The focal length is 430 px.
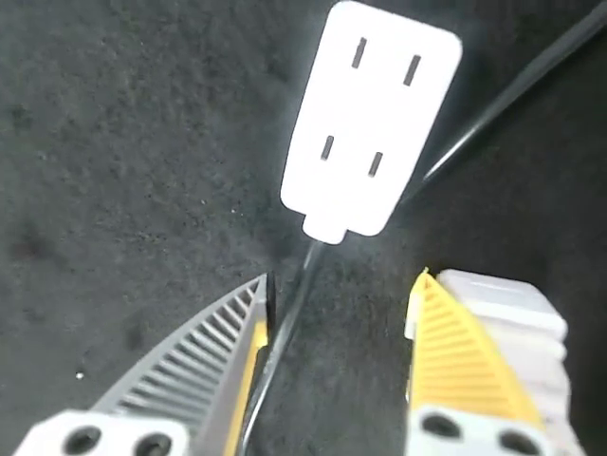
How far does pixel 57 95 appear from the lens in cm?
12.9

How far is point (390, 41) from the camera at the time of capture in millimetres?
96

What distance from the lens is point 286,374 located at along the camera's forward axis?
14.8 centimetres

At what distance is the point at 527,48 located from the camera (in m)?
0.11

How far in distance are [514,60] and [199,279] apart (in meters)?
0.11

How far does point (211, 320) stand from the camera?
0.10 m

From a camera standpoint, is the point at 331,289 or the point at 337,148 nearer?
the point at 337,148

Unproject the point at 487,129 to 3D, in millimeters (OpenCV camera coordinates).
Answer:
(52, -24, 115)

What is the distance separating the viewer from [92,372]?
160 mm

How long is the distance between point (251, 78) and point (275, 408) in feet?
0.36

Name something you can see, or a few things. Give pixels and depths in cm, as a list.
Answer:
- white outlet socket (371, 120): 10.1 cm

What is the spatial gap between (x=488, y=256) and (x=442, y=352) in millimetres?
43

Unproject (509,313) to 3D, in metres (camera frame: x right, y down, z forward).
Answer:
(0.053, 0.022, 0.105)

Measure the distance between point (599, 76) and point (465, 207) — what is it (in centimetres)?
4.5

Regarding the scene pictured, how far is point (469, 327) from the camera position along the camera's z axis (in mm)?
97

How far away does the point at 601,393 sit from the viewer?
13.4 centimetres

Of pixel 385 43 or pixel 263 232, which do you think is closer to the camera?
pixel 385 43

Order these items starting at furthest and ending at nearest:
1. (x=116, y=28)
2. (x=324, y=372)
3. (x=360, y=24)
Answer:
1. (x=324, y=372)
2. (x=116, y=28)
3. (x=360, y=24)
